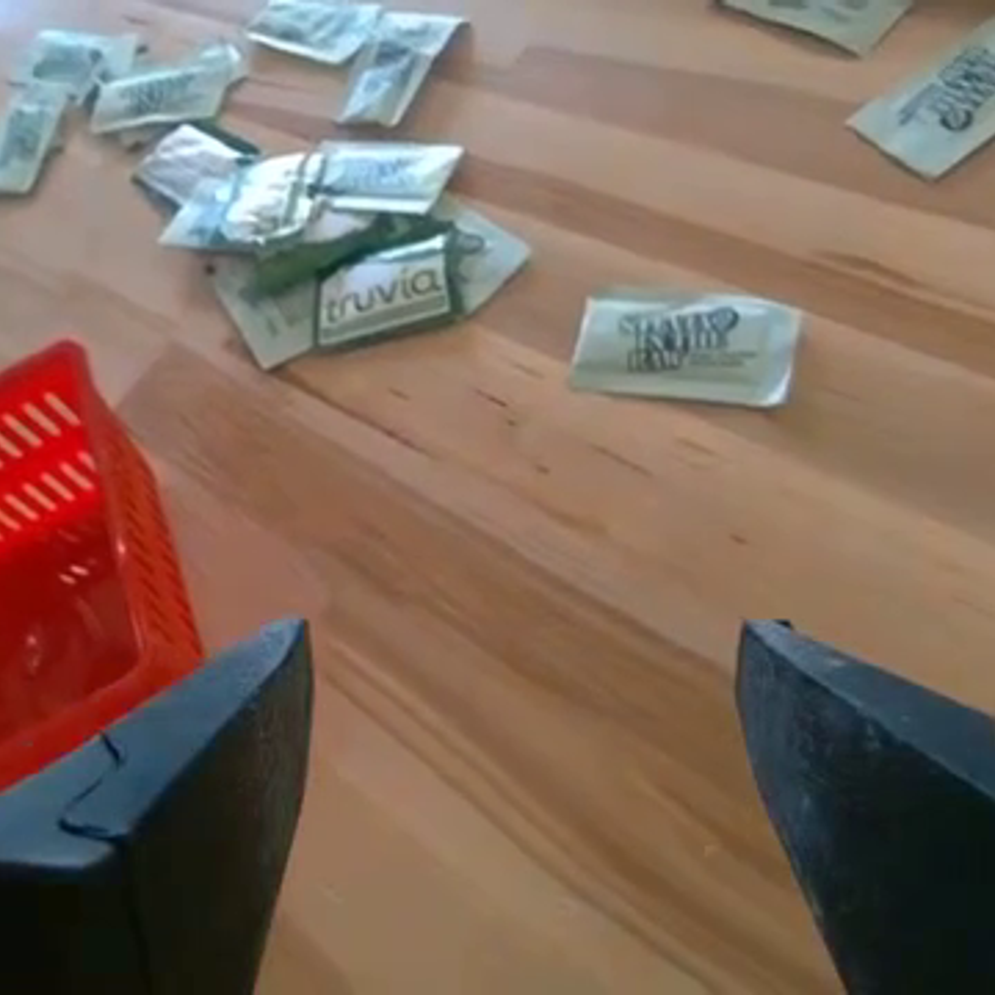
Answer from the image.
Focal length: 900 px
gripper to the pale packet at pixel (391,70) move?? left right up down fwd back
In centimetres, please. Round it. Left by 3 cm; up by 9 cm; forward by 28 cm.
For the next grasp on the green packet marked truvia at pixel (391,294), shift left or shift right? Left.
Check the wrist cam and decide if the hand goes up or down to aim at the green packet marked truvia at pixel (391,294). Up.
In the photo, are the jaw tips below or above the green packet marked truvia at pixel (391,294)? Below.
